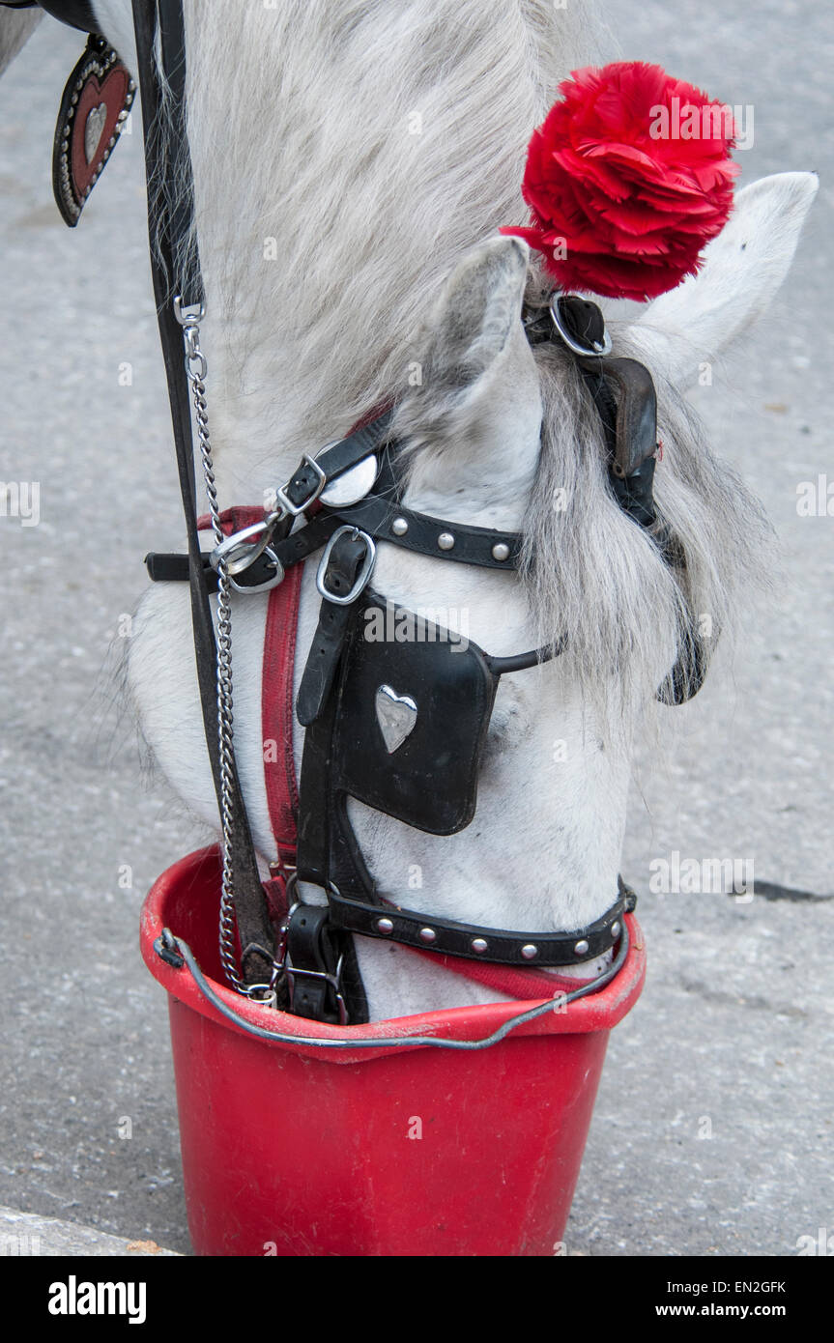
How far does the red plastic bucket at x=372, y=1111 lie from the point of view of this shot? about 132.8 centimeters
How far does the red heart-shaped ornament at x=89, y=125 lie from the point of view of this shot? about 152.6 centimeters
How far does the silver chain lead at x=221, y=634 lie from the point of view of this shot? about 132.2 centimeters
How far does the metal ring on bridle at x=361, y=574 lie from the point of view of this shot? about 125.7 centimeters
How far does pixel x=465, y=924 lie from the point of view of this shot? about 129.3 centimeters
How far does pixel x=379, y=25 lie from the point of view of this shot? about 127.2 centimeters
